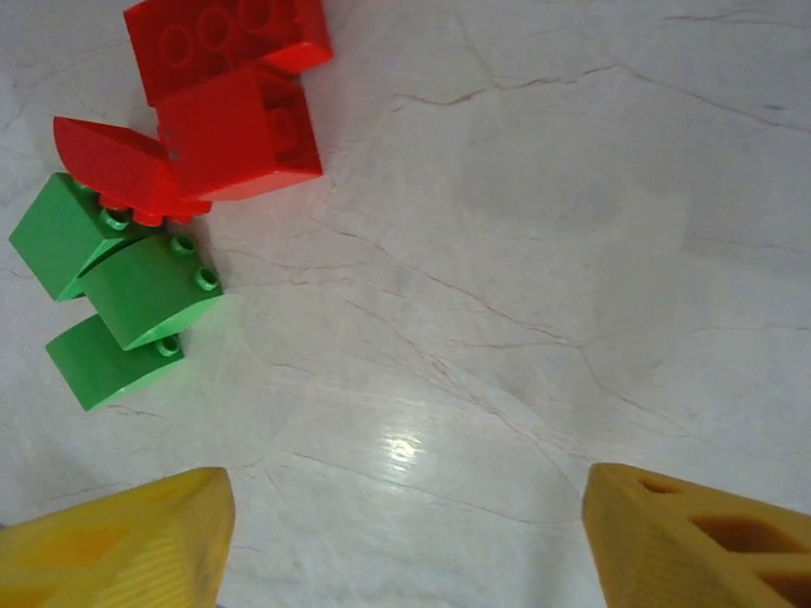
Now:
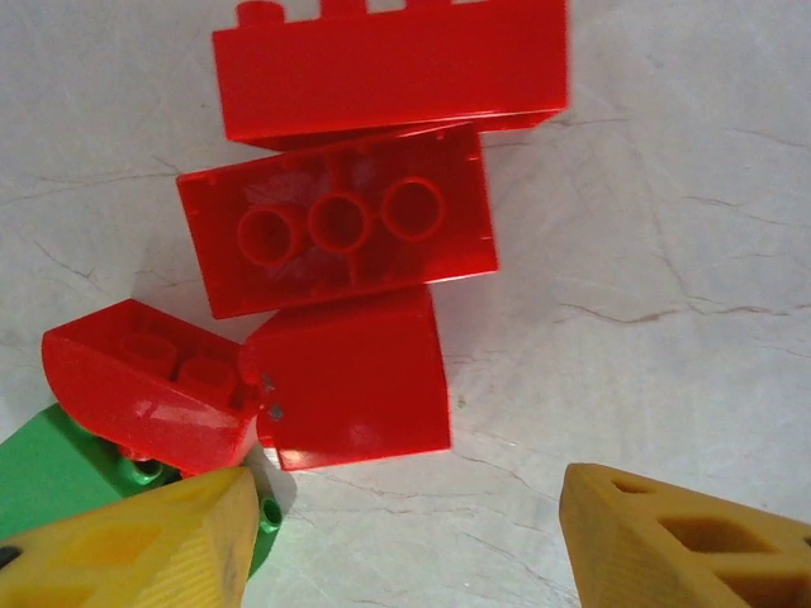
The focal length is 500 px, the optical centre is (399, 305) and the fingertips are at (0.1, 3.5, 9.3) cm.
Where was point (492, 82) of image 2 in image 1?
out of view
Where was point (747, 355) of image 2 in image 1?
[546, 122]
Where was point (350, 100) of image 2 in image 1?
out of view
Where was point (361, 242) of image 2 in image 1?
[229, 40]
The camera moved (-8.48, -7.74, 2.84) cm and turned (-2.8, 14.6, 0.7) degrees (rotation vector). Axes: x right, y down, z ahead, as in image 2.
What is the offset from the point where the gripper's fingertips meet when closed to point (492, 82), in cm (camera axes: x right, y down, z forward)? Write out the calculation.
In image 1: out of view, so can't triangulate
Depth by eye ≈ 8.8 cm
Right of the camera = (x - centre x) * depth / focal length = (492 - 399) * 8.8 / 500 = 1.6 cm
Down from the camera = (y - centre y) * depth / focal length = (82 - 305) * 8.8 / 500 = -3.9 cm
Offset = (right, down, depth) - fingertips = (1.6, -3.9, 8.8) - (0.1, 3.5, 9.3) = (1.5, -7.4, -0.5) cm
Between the fingers? no
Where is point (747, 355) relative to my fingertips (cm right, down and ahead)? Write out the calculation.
In image 1: (546, 122)
Lens distortion: small
With the camera's turn undone = (546, 122) rotated by (2.8, -14.6, -0.7) degrees = (414, 101)
Parallax in x = 414 - 747 = -333 px
Pixels from centre = 414 - 399 = 15 px
Depth = (focal length * move right - pixels from centre * move ahead) / parallax = (500 * (-8.48) - 15 * 2.84) / (-333) = (-4240 - 42.6) / (-333) = -4282.6 / (-333) = 12.9 cm
Right of the camera = (x - centre x) * depth / focal length = (747 - 399) * 12.9 / 500 = 9.0 cm
Down from the camera = (y - centre y) * depth / focal length = (355 - 305) * 12.9 / 500 = 1.3 cm
Offset = (right, down, depth) - fingertips = (9.0, 1.3, 12.9) - (0.1, 3.5, 9.3) = (8.9, -2.2, 3.6) cm
Between the fingers? no
